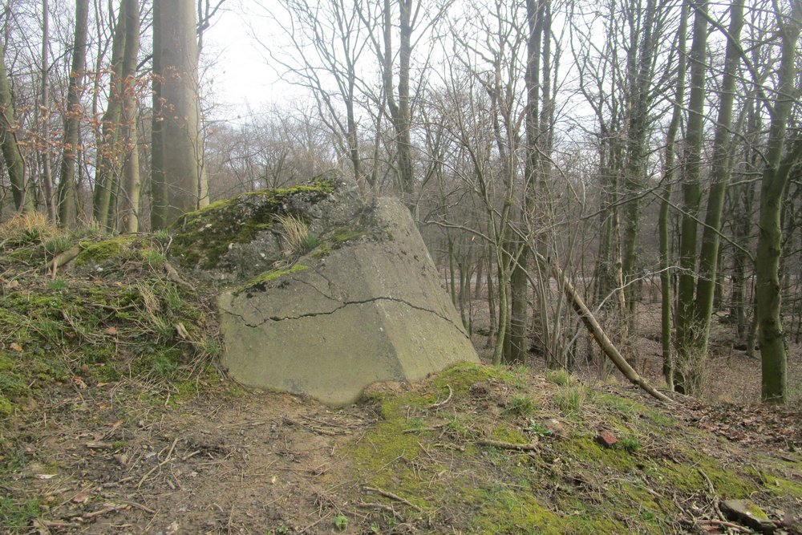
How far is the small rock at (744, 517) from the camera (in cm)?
252.7
